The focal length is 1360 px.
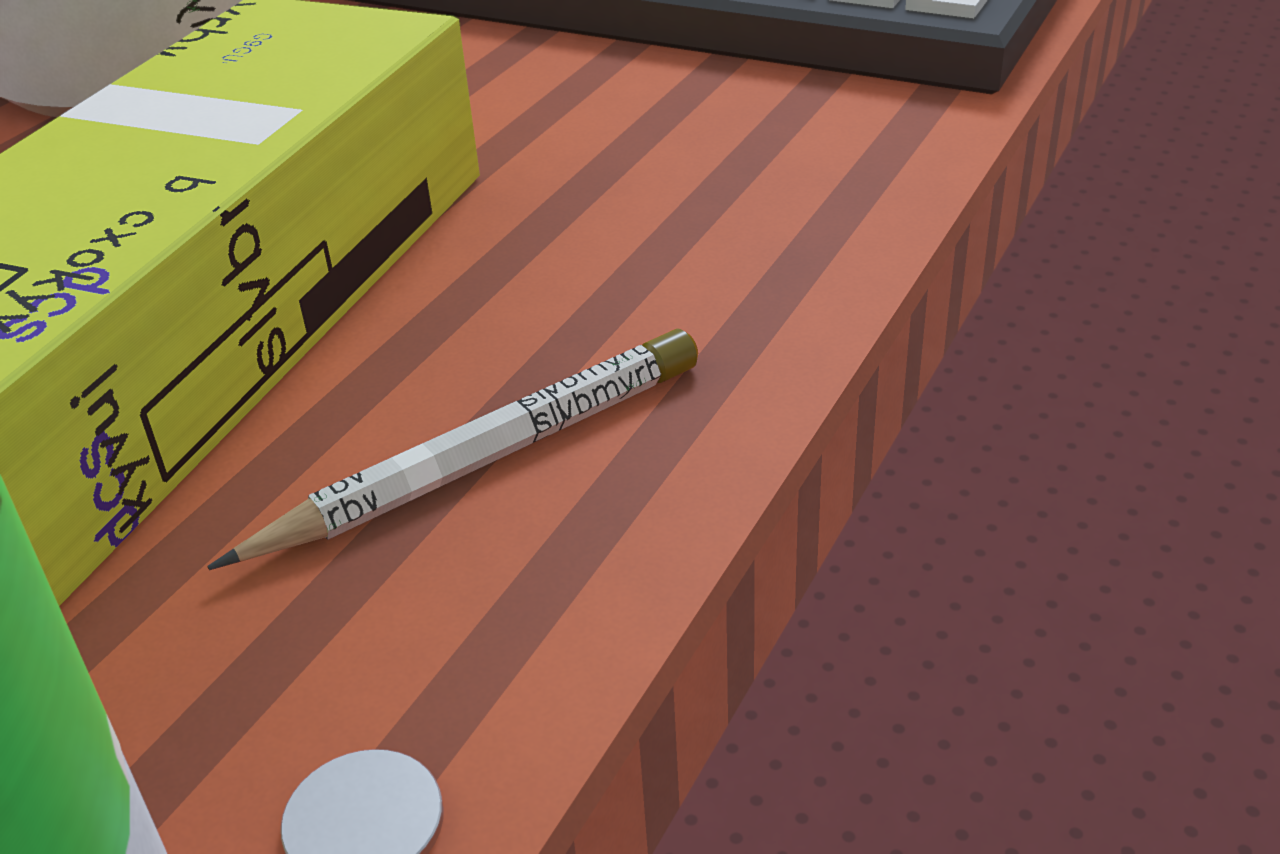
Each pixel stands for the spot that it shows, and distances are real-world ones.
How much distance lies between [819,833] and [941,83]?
98.6 centimetres

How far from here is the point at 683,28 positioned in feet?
1.08

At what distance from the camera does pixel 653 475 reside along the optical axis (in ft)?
0.68

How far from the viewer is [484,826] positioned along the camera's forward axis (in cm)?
16.0

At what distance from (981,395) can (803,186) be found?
1.45 metres

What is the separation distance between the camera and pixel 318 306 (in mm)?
239

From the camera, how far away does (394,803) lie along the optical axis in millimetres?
160

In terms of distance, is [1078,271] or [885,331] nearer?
[885,331]

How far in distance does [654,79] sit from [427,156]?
8.0 cm

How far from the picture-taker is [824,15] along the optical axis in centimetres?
31.4

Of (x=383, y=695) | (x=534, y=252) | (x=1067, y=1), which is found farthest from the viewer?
(x=1067, y=1)

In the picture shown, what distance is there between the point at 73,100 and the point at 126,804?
0.789ft

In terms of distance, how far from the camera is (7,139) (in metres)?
0.32

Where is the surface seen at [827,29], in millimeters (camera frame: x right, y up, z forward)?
(43, 92, 314)

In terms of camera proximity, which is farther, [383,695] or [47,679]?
[383,695]

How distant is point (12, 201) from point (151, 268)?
3.5cm

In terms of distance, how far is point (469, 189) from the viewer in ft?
0.93

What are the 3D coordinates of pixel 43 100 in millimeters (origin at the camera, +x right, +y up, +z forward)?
(-137, 75, 313)

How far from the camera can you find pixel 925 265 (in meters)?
0.25

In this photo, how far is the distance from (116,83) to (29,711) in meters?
0.18

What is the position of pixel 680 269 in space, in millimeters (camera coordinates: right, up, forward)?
(8, 30, 255)

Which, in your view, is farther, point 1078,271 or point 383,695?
point 1078,271

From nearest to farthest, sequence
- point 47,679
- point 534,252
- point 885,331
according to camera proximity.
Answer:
point 47,679 → point 885,331 → point 534,252
